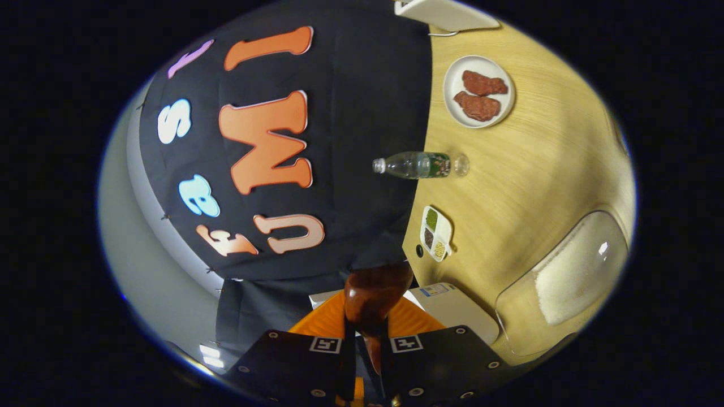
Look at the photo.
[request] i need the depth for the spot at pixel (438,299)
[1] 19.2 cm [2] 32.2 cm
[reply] [2]
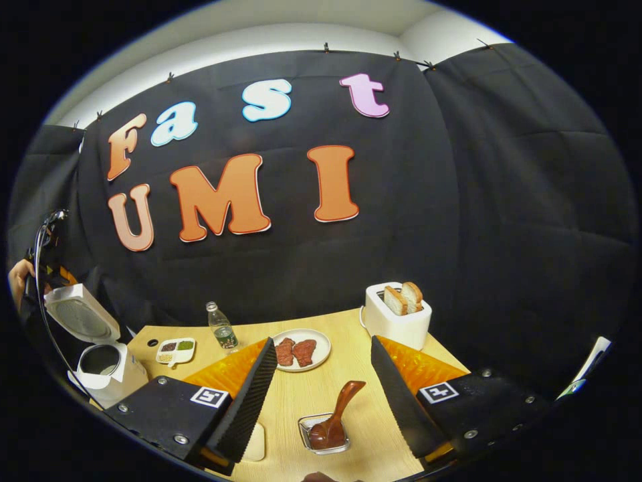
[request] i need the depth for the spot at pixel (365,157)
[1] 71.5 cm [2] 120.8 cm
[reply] [1]
